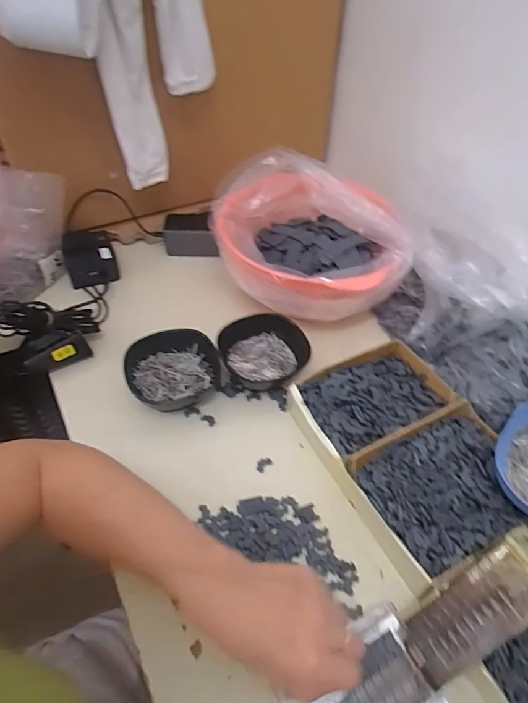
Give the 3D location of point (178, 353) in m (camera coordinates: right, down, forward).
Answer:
(-0.106, 0.003, 0.560)

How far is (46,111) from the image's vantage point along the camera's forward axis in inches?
22.55

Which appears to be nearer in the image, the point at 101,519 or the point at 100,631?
the point at 101,519

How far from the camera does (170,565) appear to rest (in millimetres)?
326

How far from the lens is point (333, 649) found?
28.8 cm

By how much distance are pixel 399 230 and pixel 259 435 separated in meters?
0.327

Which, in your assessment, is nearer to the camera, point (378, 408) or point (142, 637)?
point (142, 637)

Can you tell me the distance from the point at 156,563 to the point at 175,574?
1.8 centimetres

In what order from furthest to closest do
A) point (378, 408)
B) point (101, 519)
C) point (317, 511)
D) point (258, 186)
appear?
point (258, 186) > point (378, 408) > point (317, 511) > point (101, 519)

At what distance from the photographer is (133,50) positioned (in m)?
0.573

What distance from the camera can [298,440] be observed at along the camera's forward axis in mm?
516

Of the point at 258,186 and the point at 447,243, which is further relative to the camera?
the point at 258,186

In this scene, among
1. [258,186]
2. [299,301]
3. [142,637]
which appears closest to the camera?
[142,637]

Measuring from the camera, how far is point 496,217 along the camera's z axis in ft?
2.133

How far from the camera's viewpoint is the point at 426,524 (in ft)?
1.379

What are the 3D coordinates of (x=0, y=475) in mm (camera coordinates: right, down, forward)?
(-204, 97, 350)

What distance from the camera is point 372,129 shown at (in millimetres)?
624

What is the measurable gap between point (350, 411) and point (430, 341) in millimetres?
160

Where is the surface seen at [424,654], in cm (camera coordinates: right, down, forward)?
(12.5, 23.7, 35.2)

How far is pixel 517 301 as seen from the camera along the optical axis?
1.535 ft

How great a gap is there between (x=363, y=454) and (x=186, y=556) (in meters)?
0.193

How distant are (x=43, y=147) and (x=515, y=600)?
0.755 meters

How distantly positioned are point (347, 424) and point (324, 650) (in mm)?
239
